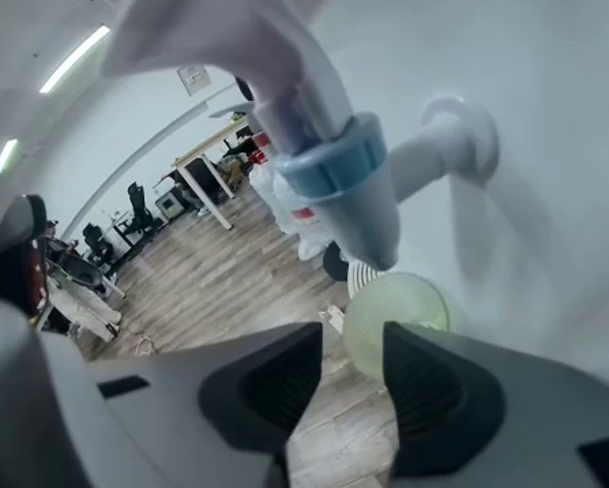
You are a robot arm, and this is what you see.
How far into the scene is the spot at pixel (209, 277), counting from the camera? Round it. about 1.6 m
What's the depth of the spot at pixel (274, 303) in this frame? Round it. about 1.1 m
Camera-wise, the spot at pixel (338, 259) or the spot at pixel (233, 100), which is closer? the spot at pixel (338, 259)
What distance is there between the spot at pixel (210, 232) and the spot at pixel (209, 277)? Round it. about 0.8 m
